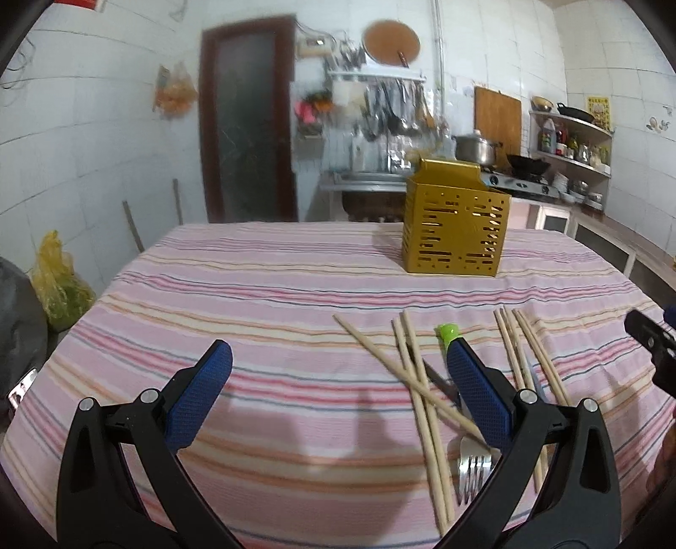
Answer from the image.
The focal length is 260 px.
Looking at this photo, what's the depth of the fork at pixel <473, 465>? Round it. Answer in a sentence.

The depth of the fork at pixel <473, 465> is 0.12 metres.

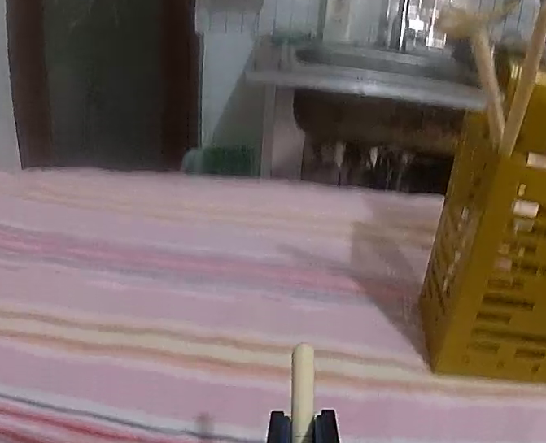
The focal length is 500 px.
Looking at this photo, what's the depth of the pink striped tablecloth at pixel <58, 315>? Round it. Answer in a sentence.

The depth of the pink striped tablecloth at pixel <58, 315> is 0.28 metres.

